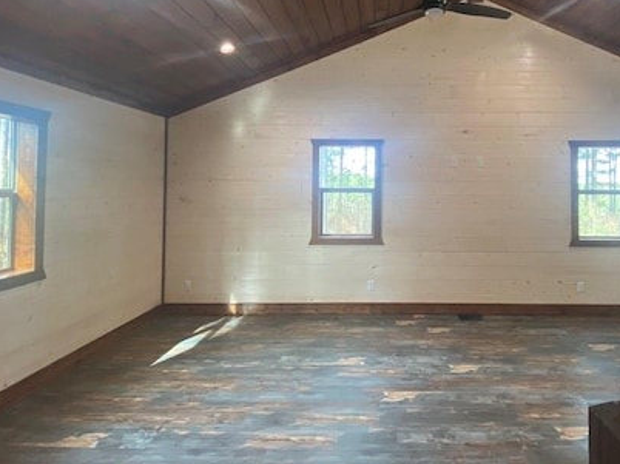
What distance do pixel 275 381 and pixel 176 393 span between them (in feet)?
2.45

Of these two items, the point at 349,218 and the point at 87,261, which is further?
the point at 349,218

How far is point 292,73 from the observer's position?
5741 mm

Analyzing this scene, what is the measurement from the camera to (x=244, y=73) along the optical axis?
18.1ft

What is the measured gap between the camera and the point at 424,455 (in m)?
2.82

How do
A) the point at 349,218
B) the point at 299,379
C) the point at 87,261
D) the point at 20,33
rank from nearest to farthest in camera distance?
the point at 20,33 → the point at 299,379 → the point at 87,261 → the point at 349,218

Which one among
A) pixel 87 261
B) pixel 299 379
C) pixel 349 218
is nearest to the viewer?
pixel 299 379

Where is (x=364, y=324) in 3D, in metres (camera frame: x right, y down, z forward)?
(0.67, 1.06, 5.47)

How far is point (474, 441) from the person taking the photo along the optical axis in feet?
9.54

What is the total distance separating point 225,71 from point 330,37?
1.27 metres

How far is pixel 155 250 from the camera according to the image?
6.05 m

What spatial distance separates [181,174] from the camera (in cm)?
612

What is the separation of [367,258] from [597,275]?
2849 millimetres

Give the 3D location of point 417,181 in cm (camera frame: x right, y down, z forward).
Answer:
(136, -64, 565)

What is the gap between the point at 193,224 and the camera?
6152 millimetres

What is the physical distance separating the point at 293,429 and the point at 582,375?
8.03 feet

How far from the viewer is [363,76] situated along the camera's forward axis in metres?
5.62

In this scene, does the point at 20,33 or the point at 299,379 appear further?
the point at 299,379

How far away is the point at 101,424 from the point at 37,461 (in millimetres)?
438

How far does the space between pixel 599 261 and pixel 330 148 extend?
143 inches

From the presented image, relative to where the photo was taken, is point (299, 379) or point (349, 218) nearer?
point (299, 379)

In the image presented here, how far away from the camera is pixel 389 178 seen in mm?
5703

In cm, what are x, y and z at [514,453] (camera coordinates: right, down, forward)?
(122, 131, 274)
